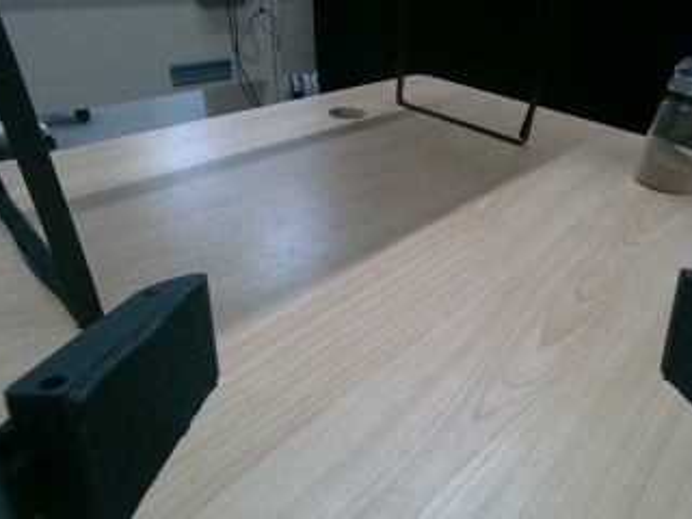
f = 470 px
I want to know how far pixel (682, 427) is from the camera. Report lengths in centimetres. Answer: 23.6 cm.
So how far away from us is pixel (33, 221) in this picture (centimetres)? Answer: 40.9 cm.
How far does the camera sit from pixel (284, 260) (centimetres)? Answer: 36.7 cm.
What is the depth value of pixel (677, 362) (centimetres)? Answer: 8.5 cm.
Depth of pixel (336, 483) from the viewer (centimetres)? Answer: 21.2 cm.
